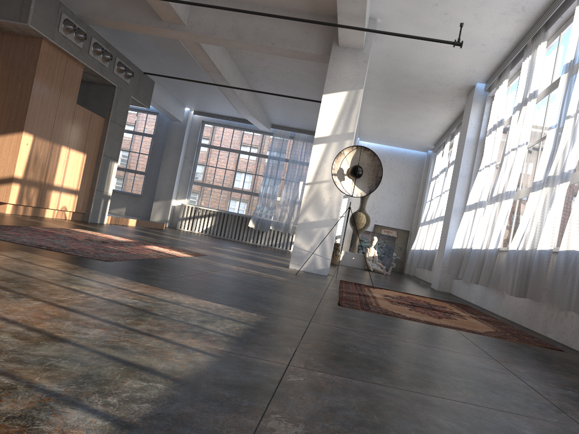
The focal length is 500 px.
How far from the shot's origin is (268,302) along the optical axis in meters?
3.50

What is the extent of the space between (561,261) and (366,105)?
868 centimetres

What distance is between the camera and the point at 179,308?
261 cm

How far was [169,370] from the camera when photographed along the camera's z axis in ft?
5.09

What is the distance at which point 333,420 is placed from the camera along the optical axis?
1.39 metres

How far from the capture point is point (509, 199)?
647 cm

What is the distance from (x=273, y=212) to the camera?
1598 cm

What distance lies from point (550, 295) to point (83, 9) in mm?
8056

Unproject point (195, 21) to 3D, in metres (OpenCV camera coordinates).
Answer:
(-1.85, -3.29, 7.99)

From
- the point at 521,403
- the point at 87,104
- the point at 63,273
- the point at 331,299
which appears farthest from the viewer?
the point at 87,104

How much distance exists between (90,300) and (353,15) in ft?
17.9

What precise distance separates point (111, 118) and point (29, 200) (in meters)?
2.58

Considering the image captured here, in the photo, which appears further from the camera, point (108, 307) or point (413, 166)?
point (413, 166)

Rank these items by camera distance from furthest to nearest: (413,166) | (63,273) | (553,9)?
(413,166) > (553,9) > (63,273)

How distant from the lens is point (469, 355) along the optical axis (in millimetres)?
2905

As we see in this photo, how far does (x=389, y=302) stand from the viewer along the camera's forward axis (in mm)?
5174

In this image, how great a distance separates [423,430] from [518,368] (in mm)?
1567

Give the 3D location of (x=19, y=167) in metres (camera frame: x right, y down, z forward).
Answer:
(-4.42, -0.92, 7.60)

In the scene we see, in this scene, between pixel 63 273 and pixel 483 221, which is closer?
pixel 63 273

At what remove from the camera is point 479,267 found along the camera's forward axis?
680 centimetres

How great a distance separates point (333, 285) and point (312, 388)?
4.32 meters

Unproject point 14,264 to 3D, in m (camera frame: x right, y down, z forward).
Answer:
(-1.78, 0.22, 3.02)

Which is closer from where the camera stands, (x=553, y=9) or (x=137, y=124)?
(x=553, y=9)
